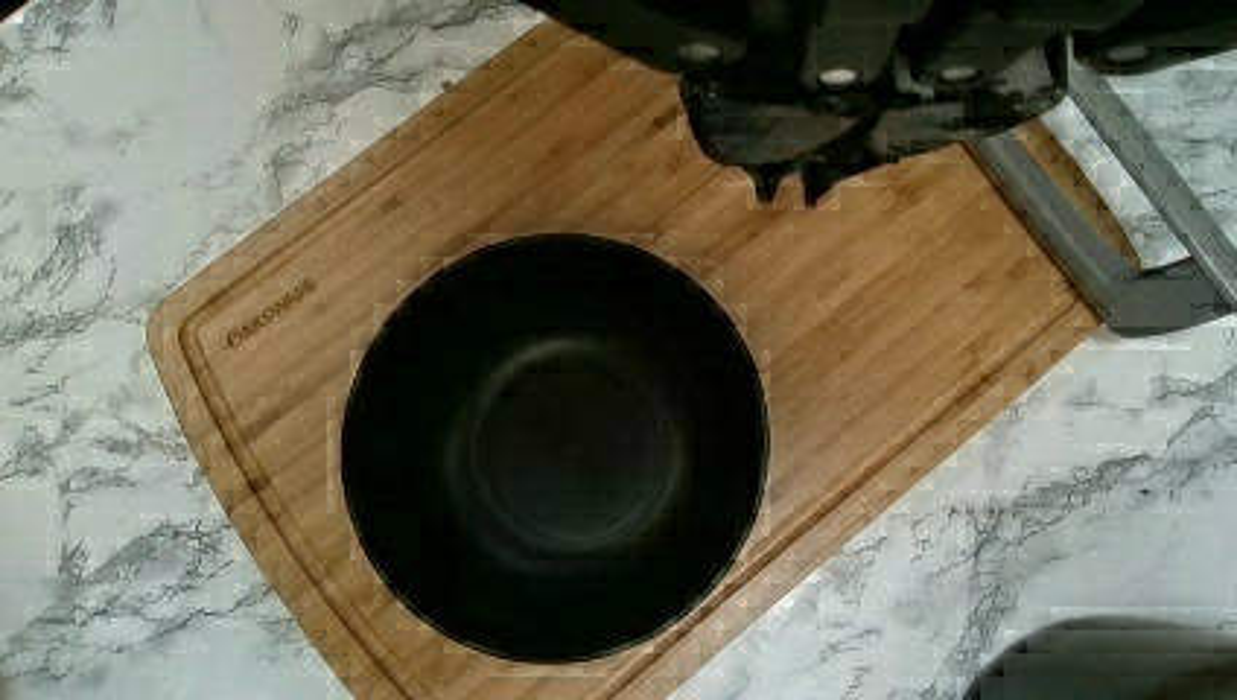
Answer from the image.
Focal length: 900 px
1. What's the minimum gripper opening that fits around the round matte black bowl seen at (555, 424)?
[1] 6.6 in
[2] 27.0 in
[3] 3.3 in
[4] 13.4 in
[1] 6.6 in
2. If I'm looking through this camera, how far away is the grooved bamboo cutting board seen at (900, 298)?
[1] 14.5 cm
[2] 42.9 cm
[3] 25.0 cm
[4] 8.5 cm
[2] 42.9 cm
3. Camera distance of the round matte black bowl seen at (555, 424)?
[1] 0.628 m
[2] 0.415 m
[2] 0.415 m
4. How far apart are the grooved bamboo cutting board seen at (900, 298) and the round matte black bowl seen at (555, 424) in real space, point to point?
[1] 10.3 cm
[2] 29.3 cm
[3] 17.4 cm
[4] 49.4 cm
[3] 17.4 cm
